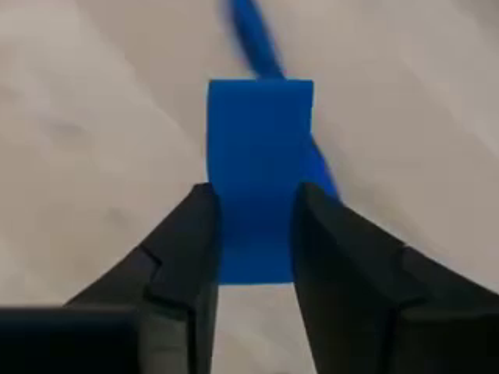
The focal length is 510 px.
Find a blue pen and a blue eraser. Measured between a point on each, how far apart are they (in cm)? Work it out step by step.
Blue pen: pixel (250, 17), depth ≈ 23.3 cm
Blue eraser: pixel (259, 176), depth ≈ 9.9 cm
Offset across the image ≈ 5.8 cm
Depth offset = 23.3 - 9.9 = 13.4 cm
Distance = sqrt(offset across the image^2 + depth offset^2) = sqrt(5.8^2 + 13.4^2) = 14.6 cm
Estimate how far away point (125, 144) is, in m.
0.229
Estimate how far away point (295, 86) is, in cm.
9.9
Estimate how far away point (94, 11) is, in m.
0.233
